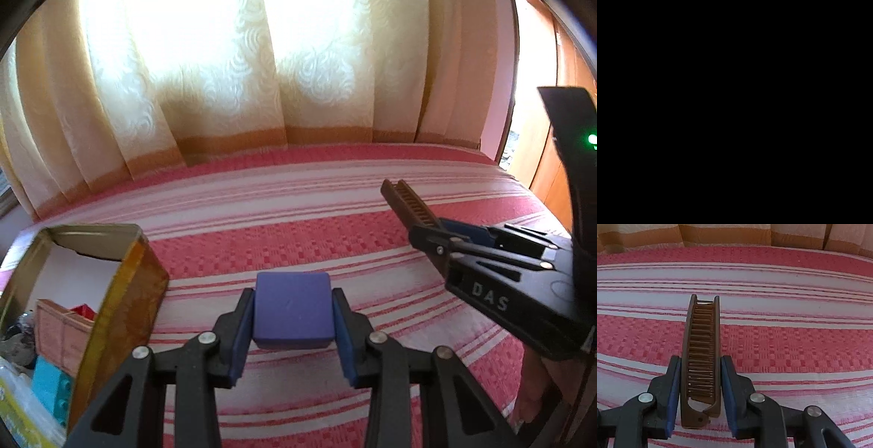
Input: Of the spot at column 741, row 370 and the brown folding comb @ column 701, row 347, which has the smaller depth?
Output: the brown folding comb @ column 701, row 347
Input: Could you figure out which of the spot at column 652, row 408 and the spot at column 848, row 339 is farther away?
Output: the spot at column 848, row 339
Input: Depth of the spot at column 796, row 268 from the viewer (m)?
Output: 0.259 metres
Input: Which is the far one, the spot at column 803, row 256 or the spot at column 611, row 424?
Output: the spot at column 803, row 256
